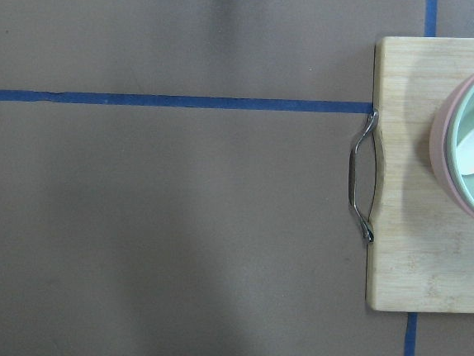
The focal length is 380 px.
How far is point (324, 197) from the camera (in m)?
0.348
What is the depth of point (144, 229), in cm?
35.3
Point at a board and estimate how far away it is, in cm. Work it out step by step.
Pixel: (421, 250)
Edge pixels: (420, 38), (420, 310)
Apparent span = 310 - 38 = 272 px
True span ≈ 23.7 cm
Depth = focal length × true span / apparent span = 380 × 23.7 / 272 = 33.1 cm
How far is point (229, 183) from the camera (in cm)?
35.0
